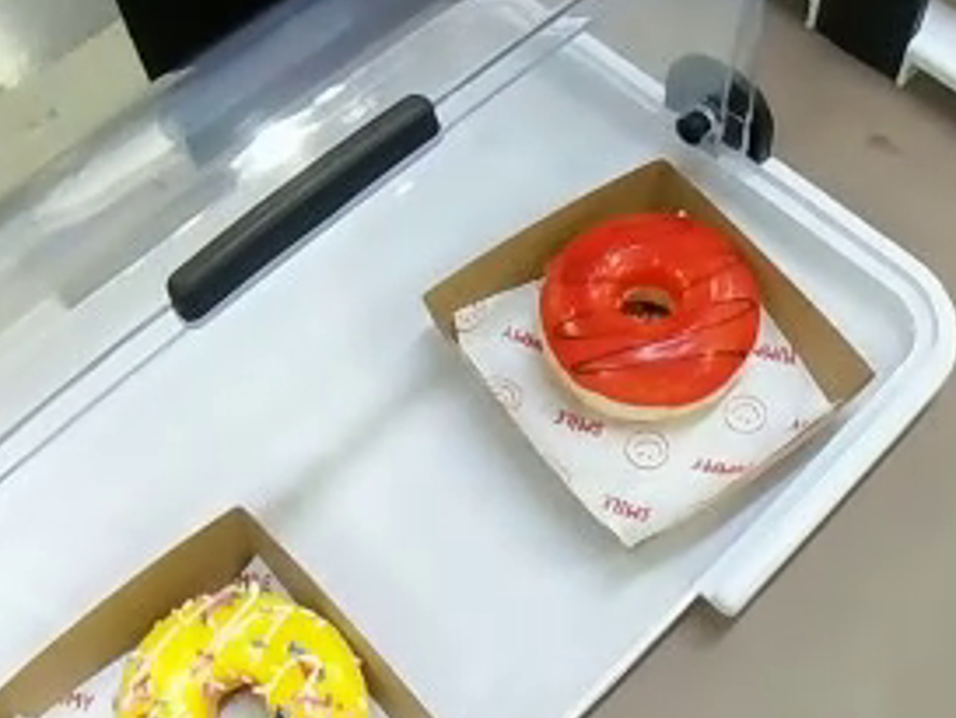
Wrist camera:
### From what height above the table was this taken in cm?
It's 47.1 cm up.

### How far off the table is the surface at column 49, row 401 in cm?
Its height is 18.9 cm.

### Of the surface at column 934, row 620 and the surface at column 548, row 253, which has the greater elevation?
It's the surface at column 548, row 253.

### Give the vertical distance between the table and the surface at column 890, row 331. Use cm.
Its height is 1.9 cm.

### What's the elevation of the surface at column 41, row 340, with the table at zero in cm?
Its height is 18.9 cm.

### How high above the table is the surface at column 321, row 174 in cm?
Its height is 19.9 cm.

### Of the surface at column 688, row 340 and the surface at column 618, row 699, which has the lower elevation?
It's the surface at column 618, row 699.

